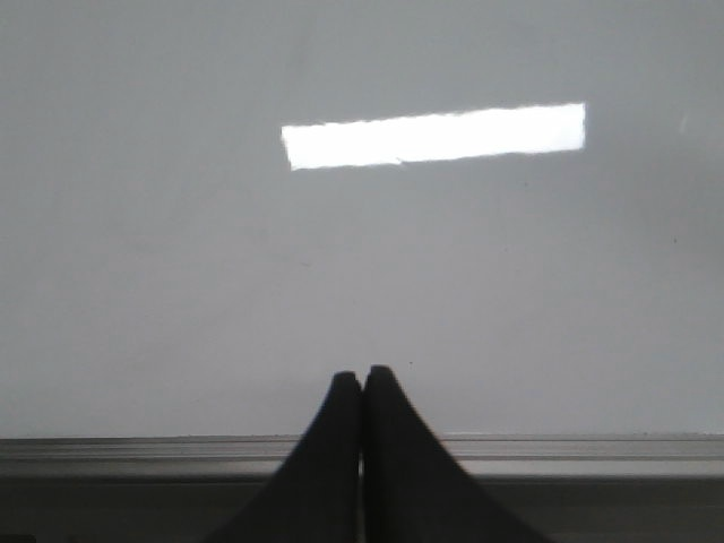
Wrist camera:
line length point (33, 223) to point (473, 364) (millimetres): 250
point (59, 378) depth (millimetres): 285
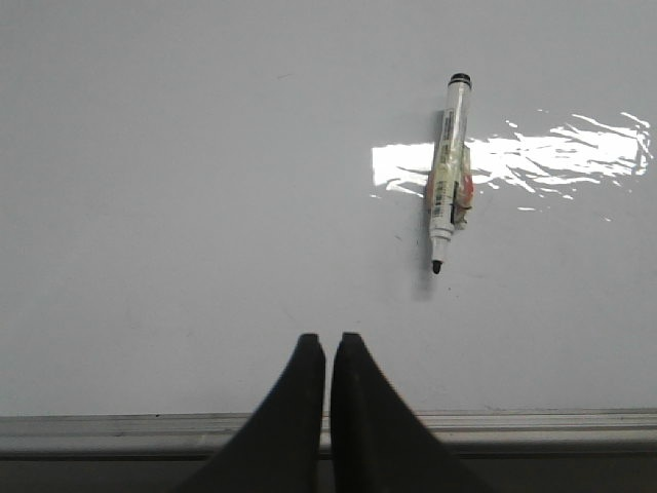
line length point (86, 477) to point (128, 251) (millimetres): 132
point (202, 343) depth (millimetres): 307
